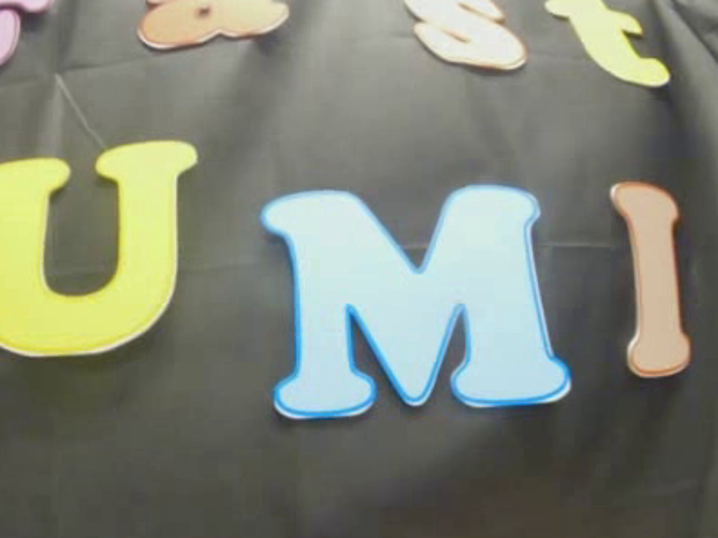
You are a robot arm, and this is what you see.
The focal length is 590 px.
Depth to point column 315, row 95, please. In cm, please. From where the picture was taken, point column 315, row 95 is about 86.9 cm away.
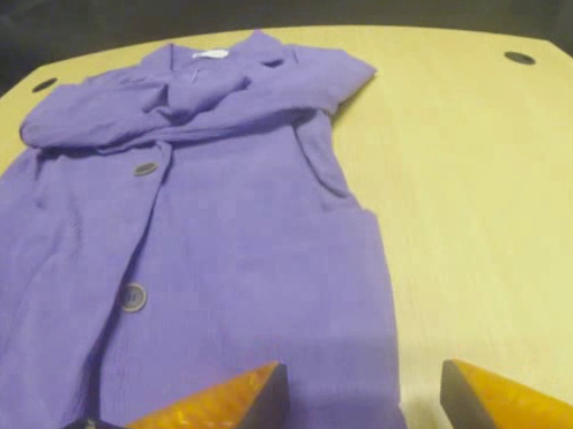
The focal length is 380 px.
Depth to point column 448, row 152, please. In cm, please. From where the picture was taken, point column 448, row 152 is about 29.5 cm away.
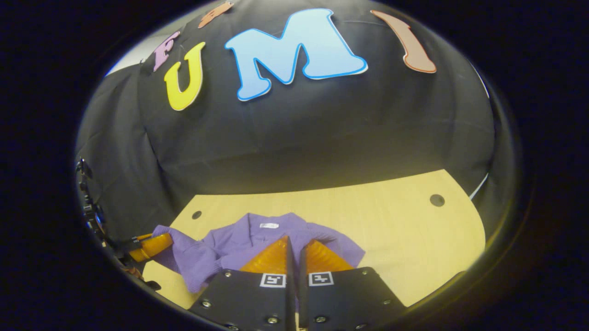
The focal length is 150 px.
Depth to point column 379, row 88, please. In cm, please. From where the picture was taken, point column 379, row 88 is about 25.4 cm away.
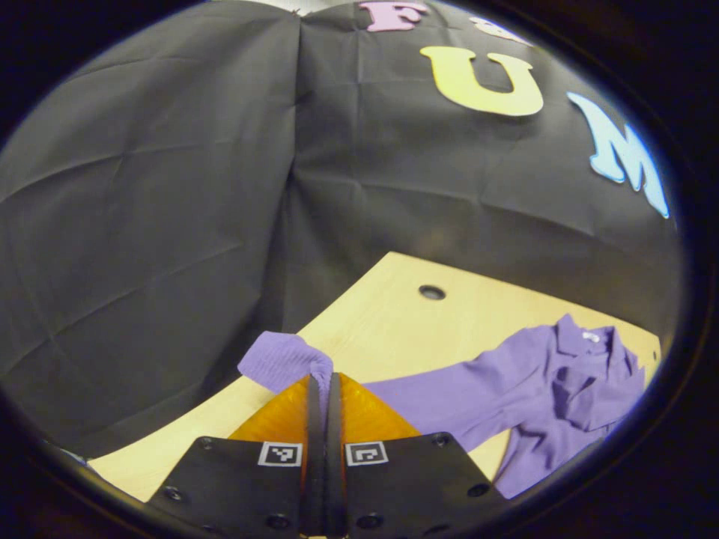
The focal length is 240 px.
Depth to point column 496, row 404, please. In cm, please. From where the picture was taken, point column 496, row 404 is about 21.4 cm away.
